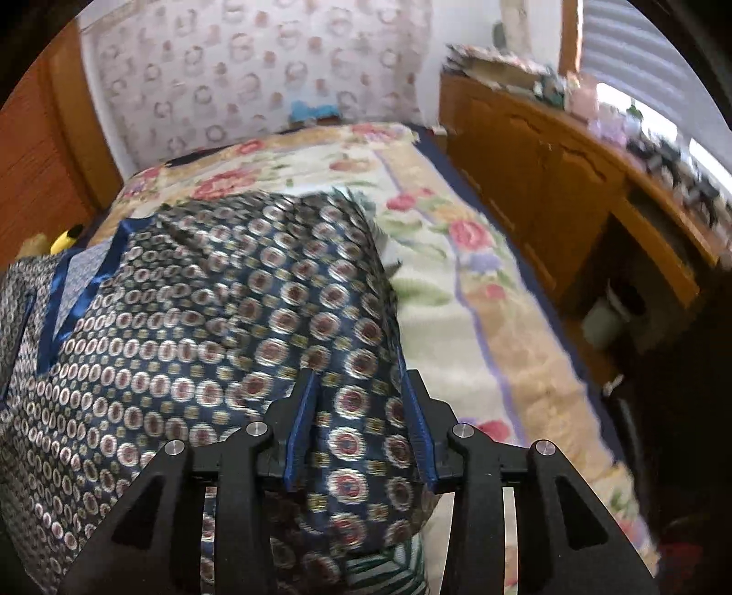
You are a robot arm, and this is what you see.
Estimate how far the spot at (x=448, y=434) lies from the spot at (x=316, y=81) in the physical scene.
195.2 cm

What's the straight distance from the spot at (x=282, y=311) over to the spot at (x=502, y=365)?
37.6 cm

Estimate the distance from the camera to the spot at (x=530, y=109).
80.0 cm

